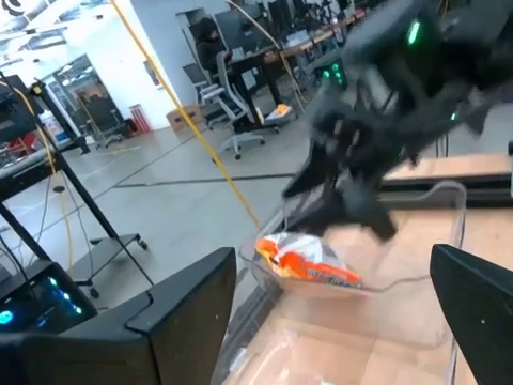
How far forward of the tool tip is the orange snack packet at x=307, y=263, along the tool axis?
25.4 cm.
